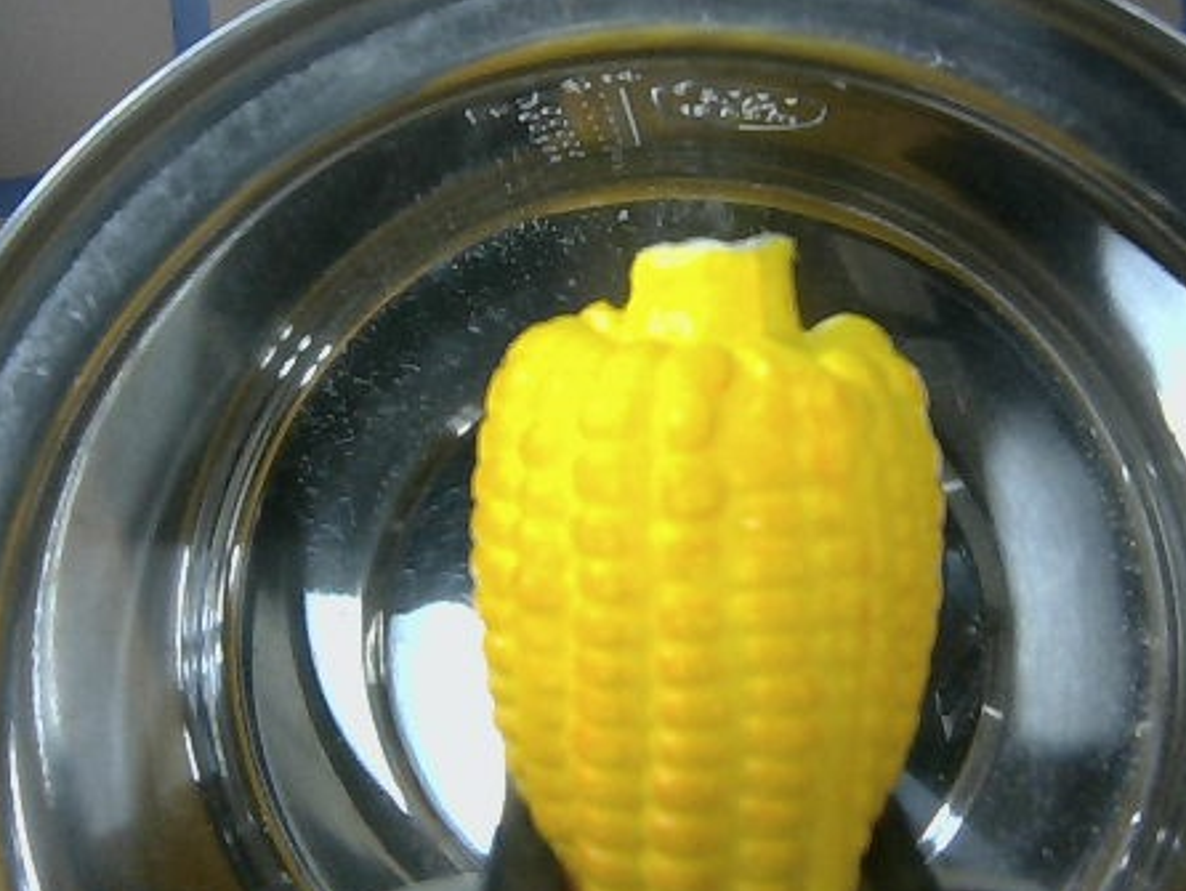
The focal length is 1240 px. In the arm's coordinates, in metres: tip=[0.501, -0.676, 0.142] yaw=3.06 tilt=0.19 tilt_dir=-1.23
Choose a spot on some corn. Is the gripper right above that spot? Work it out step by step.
Corn: pixel (711, 509)
Going straight down, the gripper lands at: (688, 824)
Gap right in the image ≈ 0.004 m
Gap up in the image ≈ 0.041 m
Image right, in the arm's axes = (cos(yaw), sin(yaw)) = (cos(3.06), sin(3.06)) = (-0.997, 0.082)
Image up, in the arm's axes = (-sin(yaw), cos(yaw)) = (-0.082, -0.997)
Move = gap right × image right + gap up × image up = 0.004 × (-0.997, 0.082) + 0.041 × (-0.082, -0.997) = (-0.007, -0.041) m
Goal = tip + move = (0.501, -0.676) + (-0.007, -0.041) = (0.494, -0.717) m
Length of the move = √((-0.007)² + (-0.041)²) = 0.042 m
Lined up (within 0.02 m)? 0.042 ≥ 0.02, so no
